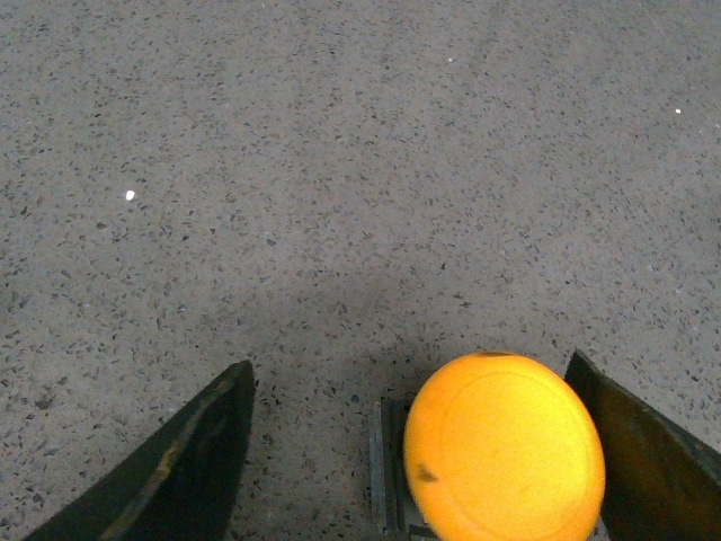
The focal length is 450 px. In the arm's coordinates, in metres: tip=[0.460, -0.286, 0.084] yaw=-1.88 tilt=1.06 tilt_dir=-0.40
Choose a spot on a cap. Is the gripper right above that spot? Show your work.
Cap: at (503, 446)
Going straight down, the gripper lands at: (358, 422)
Error right in the picture ~ 0.013 m
Error up in the picture ~ -0.019 m
Picture right, in the arm's axes = (cos(yaw), sin(yaw)) = (cos(-1.88), sin(-1.88)) = (-0.304, -0.953)
Picture up, in the arm's axes = (-sin(yaw), cos(yaw)) = (0.953, -0.304)
Move = error right * picture right + error up * picture up = 0.013 * (-0.304, -0.953) + (-0.019) * (0.953, -0.304) = (-0.022, -0.007) m
New position = tip + move = (0.460, -0.286) + (-0.022, -0.007) = (0.438, -0.293) m
Length of the move = sqrt((-0.022)**2 + (-0.007)**2) = 0.023 m
Lined up (within 0.02 m)? 0.023 >= 0.02, so no
